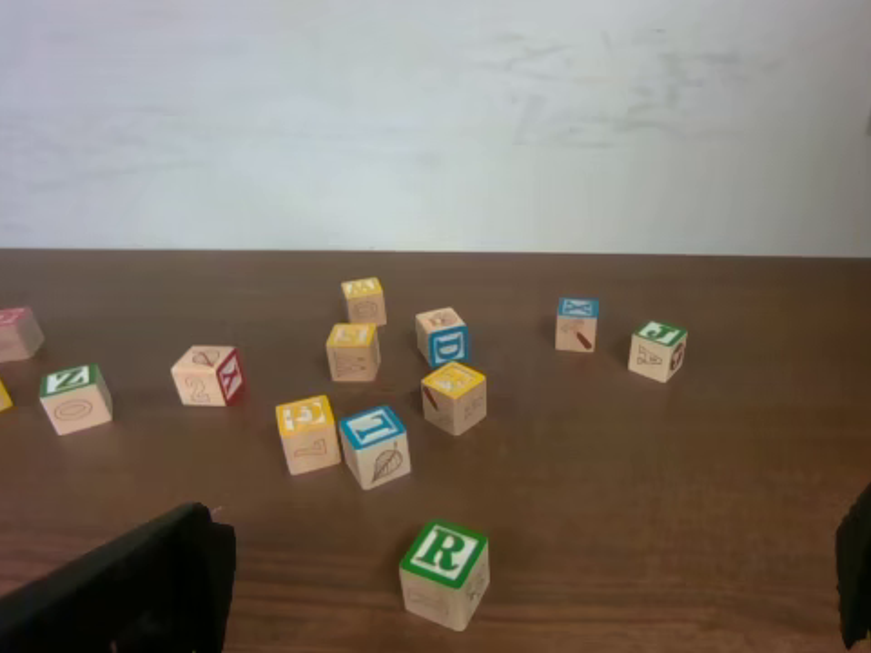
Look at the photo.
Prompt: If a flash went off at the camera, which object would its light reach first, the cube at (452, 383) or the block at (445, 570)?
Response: the block

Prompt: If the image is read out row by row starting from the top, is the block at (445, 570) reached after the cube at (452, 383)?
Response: yes

